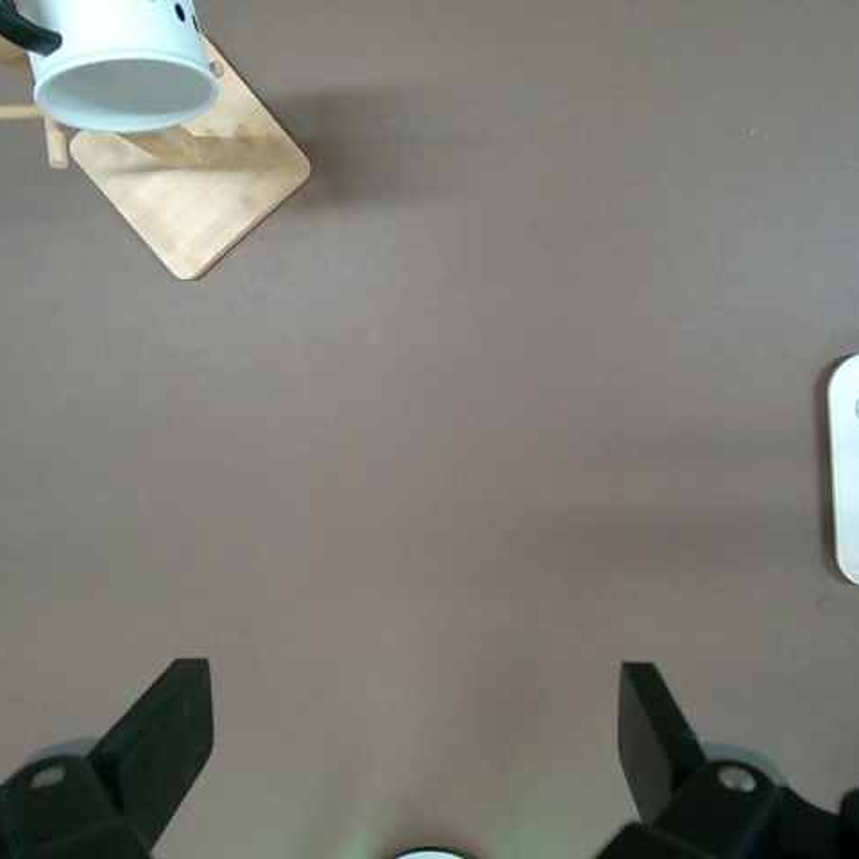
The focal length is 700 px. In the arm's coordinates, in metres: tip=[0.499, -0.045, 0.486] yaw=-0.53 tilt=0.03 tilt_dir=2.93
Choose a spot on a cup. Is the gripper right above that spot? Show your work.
Cup: pixel (120, 67)
Going straight down, the gripper lands at: (462, 452)
Gap right in the picture ~ -0.164 m
Gap up in the picture ~ 0.237 m
Picture right, in the arm's axes = (cos(yaw), sin(yaw)) = (cos(-0.53), sin(-0.53)) = (0.863, -0.506)
Picture up, in the arm's axes = (-sin(yaw), cos(yaw)) = (0.506, 0.863)
Move = gap right * picture right + gap up * picture up = -0.164 * (0.863, -0.506) + 0.237 * (0.506, 0.863) = (-0.022, 0.288) m
Goal = tip + move = (0.499, -0.045) + (-0.022, 0.288) = (0.477, 0.243) m
Length of the move = sqrt((-0.022)**2 + 0.288**2) = 0.289 m
Lined up (within 0.02 m)? 0.289 >= 0.02, so no
